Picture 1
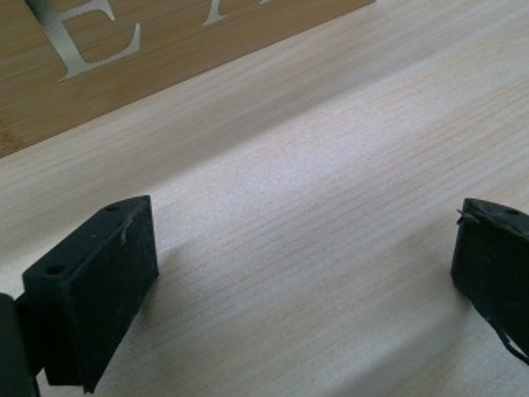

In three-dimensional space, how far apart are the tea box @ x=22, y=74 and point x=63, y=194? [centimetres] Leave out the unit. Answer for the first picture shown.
3.7
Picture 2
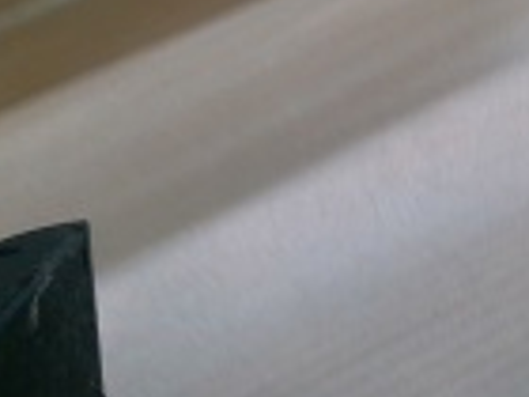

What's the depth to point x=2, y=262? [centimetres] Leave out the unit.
8.7
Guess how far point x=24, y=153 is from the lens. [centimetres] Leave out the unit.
14.4
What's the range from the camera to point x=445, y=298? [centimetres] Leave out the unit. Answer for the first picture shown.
9.8
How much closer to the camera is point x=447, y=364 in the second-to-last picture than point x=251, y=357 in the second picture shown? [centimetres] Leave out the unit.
3.3
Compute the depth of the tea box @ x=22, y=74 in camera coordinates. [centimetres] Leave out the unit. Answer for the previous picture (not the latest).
10.3
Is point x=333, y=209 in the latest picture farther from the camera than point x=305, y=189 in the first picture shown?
Yes
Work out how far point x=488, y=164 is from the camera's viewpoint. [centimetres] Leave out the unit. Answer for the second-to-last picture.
11.7
